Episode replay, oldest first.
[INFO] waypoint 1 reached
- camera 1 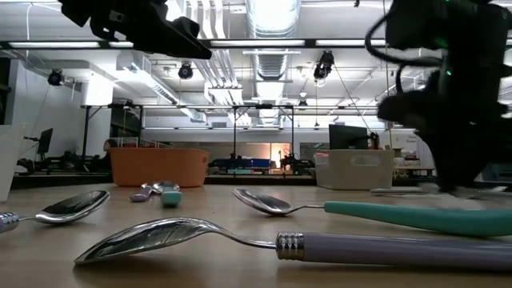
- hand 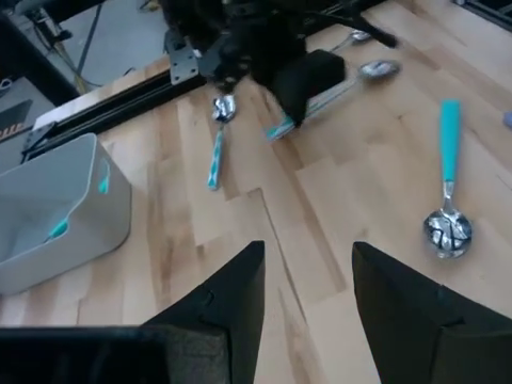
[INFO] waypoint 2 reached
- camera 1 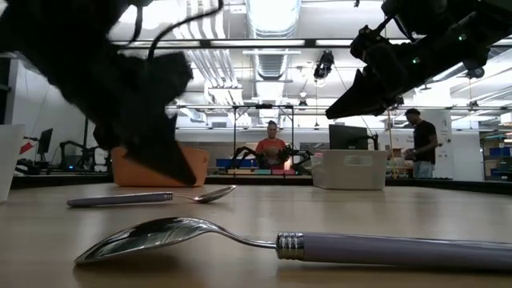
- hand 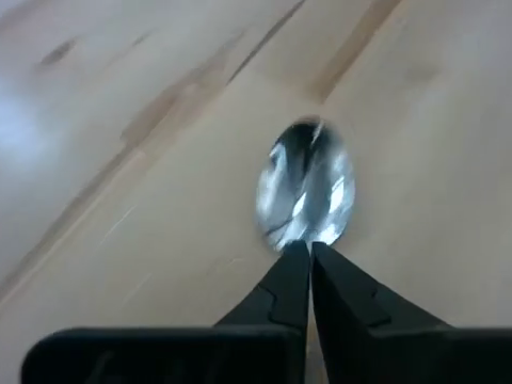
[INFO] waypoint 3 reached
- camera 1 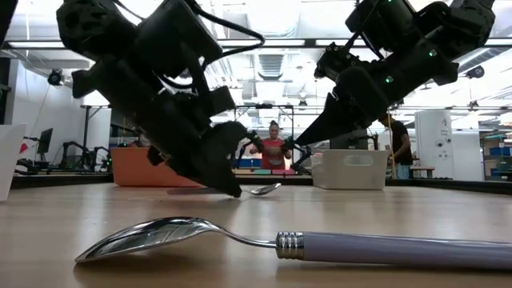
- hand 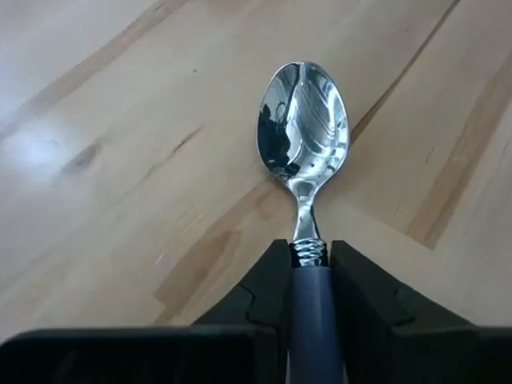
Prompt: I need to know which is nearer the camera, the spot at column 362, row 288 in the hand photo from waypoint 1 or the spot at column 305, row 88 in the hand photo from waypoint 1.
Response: spot at column 362, row 288 in the hand photo from waypoint 1

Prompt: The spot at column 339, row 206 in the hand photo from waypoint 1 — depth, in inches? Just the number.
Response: 13.6

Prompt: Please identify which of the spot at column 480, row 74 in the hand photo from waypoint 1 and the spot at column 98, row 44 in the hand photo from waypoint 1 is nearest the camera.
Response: spot at column 480, row 74 in the hand photo from waypoint 1

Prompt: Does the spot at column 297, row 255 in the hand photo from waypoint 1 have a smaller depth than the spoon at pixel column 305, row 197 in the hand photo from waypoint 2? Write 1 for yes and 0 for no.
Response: 0

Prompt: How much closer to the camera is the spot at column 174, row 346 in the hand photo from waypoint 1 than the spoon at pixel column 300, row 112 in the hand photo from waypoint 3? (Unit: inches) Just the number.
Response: 3.4

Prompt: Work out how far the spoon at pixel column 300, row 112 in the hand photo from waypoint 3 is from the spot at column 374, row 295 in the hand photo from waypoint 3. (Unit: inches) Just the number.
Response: 2.9

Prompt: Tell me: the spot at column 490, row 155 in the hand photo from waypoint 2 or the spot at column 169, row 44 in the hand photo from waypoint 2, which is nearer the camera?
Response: spot at column 490, row 155 in the hand photo from waypoint 2

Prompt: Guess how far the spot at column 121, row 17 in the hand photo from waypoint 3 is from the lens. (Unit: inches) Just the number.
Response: 7.4

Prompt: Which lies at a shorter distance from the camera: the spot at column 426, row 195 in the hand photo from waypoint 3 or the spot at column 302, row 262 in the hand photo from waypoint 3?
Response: spot at column 302, row 262 in the hand photo from waypoint 3

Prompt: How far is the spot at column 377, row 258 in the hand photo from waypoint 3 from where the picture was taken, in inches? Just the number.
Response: 4.4

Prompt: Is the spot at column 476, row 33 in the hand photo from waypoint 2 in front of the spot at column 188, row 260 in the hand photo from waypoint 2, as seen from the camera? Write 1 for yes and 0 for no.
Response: 0

